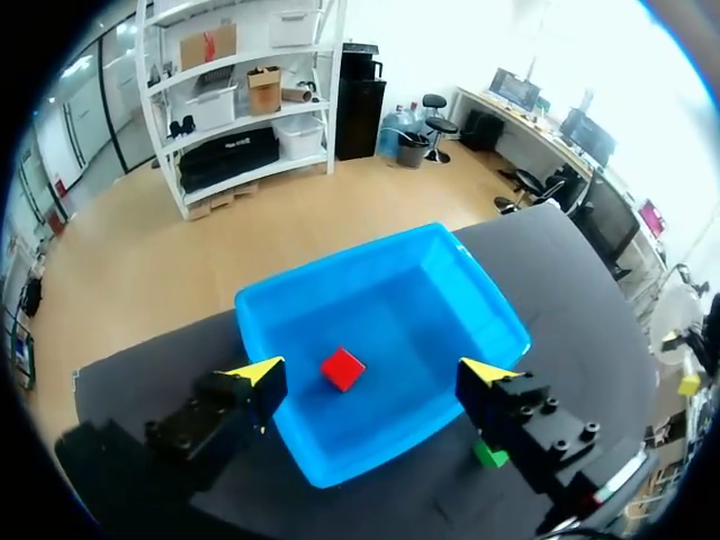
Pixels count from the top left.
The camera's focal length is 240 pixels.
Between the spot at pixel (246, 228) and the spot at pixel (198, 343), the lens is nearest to the spot at pixel (198, 343).
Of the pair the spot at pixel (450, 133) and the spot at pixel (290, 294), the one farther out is the spot at pixel (450, 133).
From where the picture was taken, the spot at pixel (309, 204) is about 1.39 metres away.
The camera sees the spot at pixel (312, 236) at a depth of 1.24 metres.
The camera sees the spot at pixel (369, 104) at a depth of 1.39 metres.
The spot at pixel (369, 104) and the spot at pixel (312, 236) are 1.09 metres apart.
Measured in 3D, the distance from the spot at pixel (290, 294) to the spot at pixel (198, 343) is 0.14 metres.
